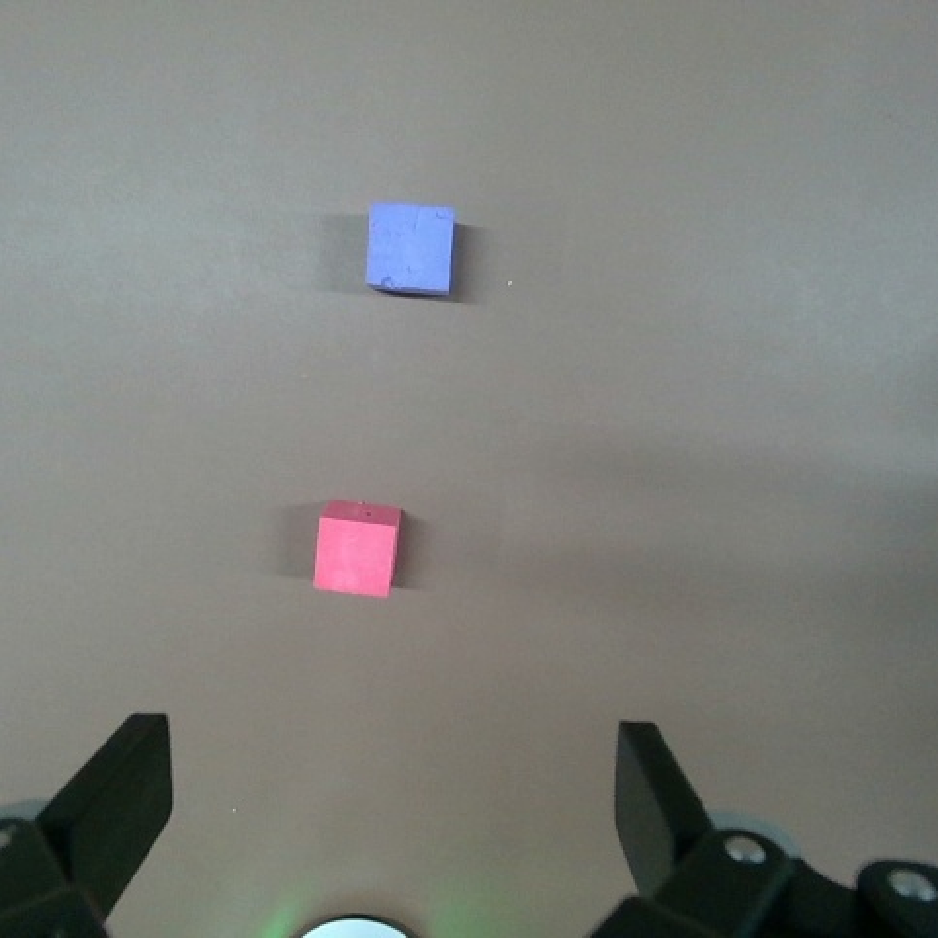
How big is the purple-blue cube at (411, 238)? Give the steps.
True size ≈ 6.4 cm
Endpoints: (408, 294), (413, 204)
Size in pixels = √((413 - 408)² + (294 - 204)²) = 90 px
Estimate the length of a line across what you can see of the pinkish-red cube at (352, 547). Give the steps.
True size ≈ 6.6 cm
Endpoints: (314, 543), (398, 553)
Size in pixels = √((398 - 314)² + (553 - 543)²) = 85 px
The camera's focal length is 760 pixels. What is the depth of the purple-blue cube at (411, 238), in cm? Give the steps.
Depth = focal length · true size / size in pixels = 760 · 6.4 / 90 = 54.0 cm
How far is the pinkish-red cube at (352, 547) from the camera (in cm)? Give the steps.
Depth = focal length · true size / size in pixels = 760 · 6.6 / 85 = 59.0 cm
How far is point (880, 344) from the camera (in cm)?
62.2
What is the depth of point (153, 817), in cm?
14.3
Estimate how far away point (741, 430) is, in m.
0.635
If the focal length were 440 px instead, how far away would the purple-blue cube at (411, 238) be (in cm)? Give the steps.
Depth = focal length · true size / size in pixels = 440 · 6.4 / 90 = 31.3 cm
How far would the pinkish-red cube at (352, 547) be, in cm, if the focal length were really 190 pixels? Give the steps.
Depth = focal length · true size / size in pixels = 190 · 6.6 / 85 = 14.8 cm
